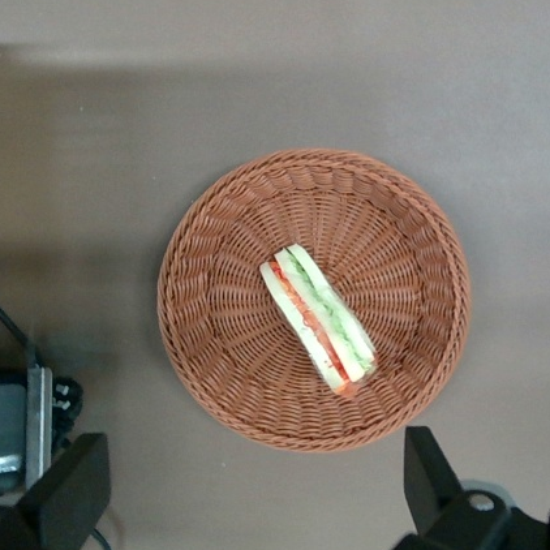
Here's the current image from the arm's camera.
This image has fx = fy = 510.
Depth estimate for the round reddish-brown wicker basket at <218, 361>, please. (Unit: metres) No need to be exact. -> 0.52 metres
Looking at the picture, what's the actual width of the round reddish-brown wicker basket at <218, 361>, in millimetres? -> 294 millimetres
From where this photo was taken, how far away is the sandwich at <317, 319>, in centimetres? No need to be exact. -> 44 centimetres
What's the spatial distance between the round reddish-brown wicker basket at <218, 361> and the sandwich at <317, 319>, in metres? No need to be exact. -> 0.14 metres
